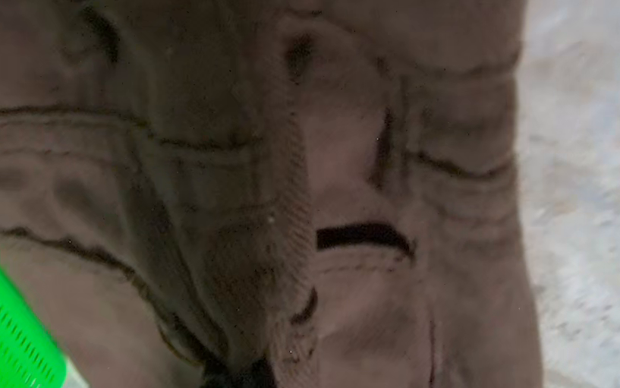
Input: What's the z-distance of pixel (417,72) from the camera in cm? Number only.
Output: 9.3
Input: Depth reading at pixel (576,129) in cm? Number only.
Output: 10.1
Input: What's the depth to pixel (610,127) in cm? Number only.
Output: 9.8
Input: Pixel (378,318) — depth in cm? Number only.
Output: 14.0
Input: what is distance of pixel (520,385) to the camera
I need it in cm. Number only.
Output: 14.3
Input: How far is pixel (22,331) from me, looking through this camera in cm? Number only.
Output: 34.9
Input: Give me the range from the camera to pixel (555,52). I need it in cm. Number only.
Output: 9.2
